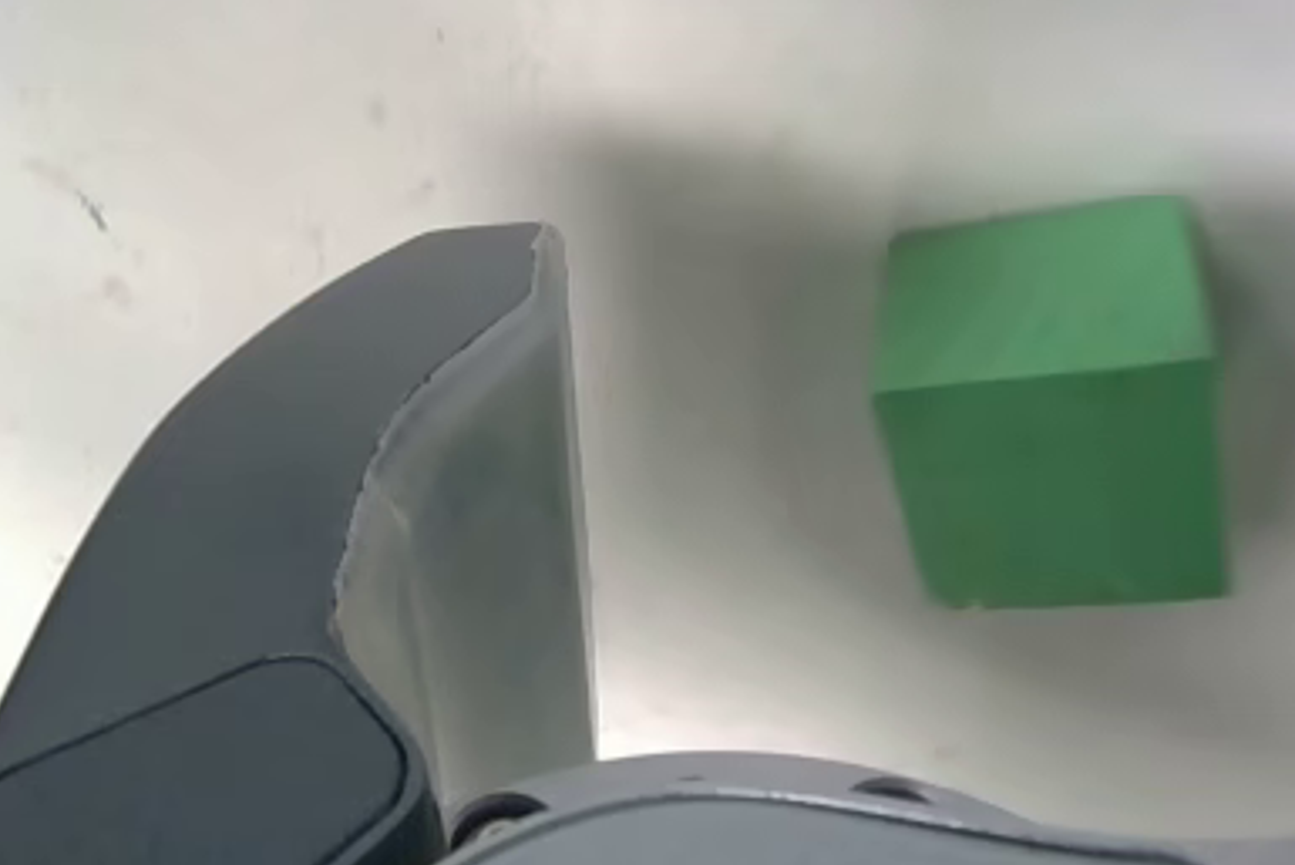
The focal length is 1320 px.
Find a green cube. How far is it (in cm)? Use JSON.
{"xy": [1054, 402], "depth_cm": 16.1}
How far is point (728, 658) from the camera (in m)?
0.261
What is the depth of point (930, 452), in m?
0.170
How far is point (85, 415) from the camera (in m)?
0.270
